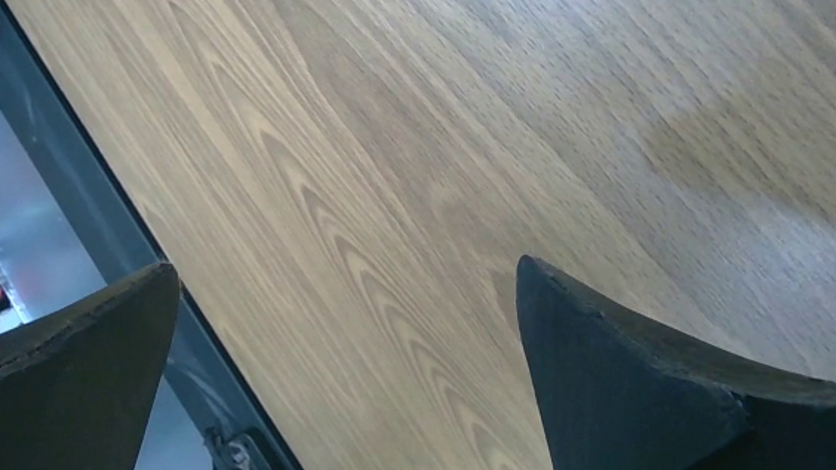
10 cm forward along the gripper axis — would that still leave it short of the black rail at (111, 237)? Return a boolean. true
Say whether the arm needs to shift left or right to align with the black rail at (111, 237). left
